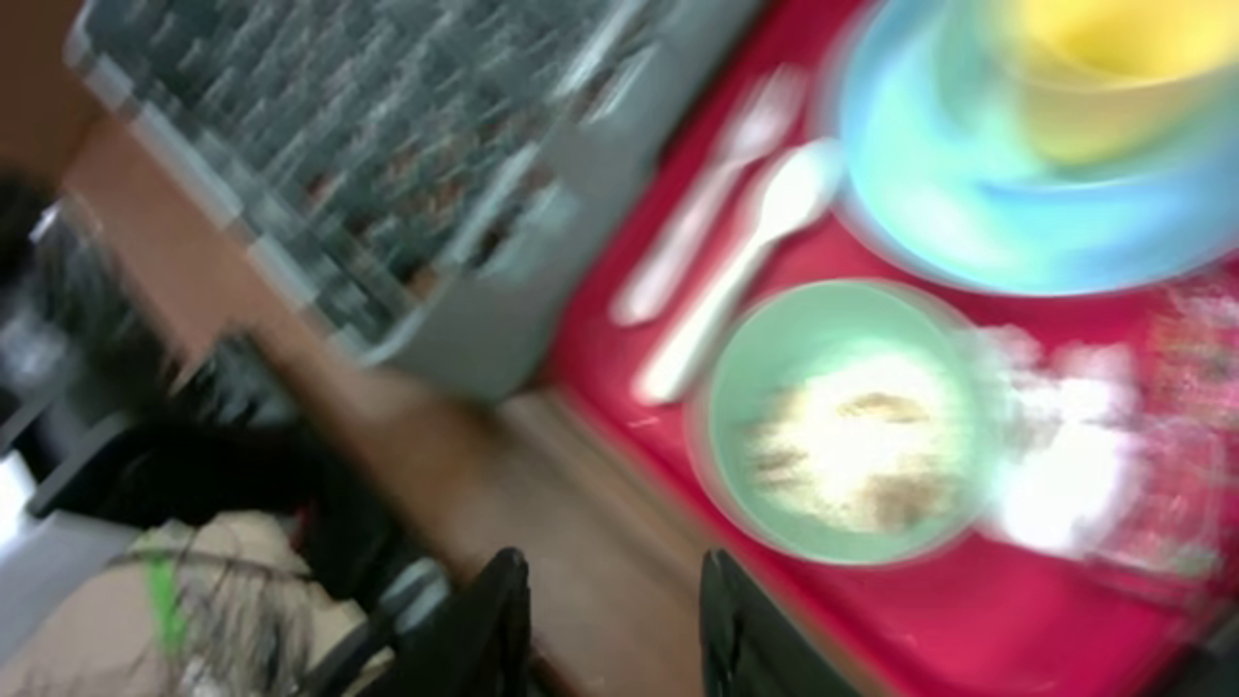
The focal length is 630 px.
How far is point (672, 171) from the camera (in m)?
0.36
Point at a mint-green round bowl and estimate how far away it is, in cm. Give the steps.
Location: (833, 320)
Opposite edges: (699, 423), (999, 423)
Size in the image = 999 - 699 = 300 px
Actual size ≈ 13.0 cm
Distance = focal length · actual size / size in the image = 630 · 13.0 / 300 = 27.3 cm
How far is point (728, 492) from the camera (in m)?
0.29
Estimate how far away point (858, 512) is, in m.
0.28
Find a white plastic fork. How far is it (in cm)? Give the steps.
Location: (755, 132)
Opposite edges: (626, 324), (797, 68)
Size in the image = √((797 - 626)² + (324 - 68)²) = 308 px
Actual size ≈ 17.1 cm
Distance = focal length · actual size / size in the image = 630 · 17.1 / 308 = 35.0 cm
